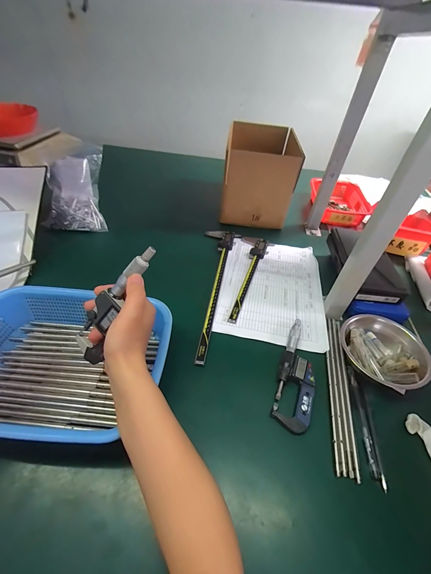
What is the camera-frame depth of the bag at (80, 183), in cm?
64.0
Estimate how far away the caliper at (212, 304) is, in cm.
54.5
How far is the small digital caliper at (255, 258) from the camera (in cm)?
57.2
